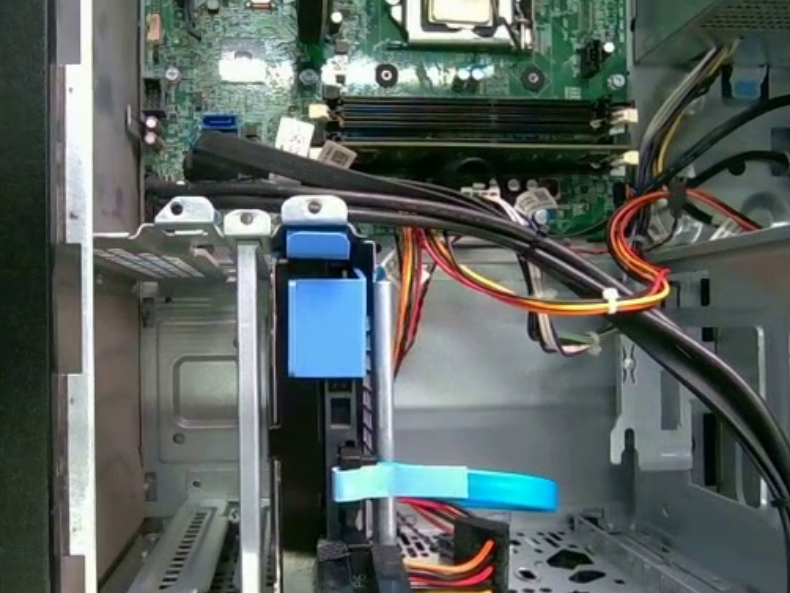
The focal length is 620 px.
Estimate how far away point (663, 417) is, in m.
0.270
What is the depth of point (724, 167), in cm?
32.4
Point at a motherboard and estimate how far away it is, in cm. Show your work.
Pixel: (457, 63)
Endpoints: (145, 85), (627, 85)
Size in pixels = 627 - 145 = 482 px
Real size: about 23.9 cm
Distance from the camera = focal length * real size / size in pixels = 620 * 23.9 / 482 = 30.7 cm
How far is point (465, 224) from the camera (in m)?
0.246
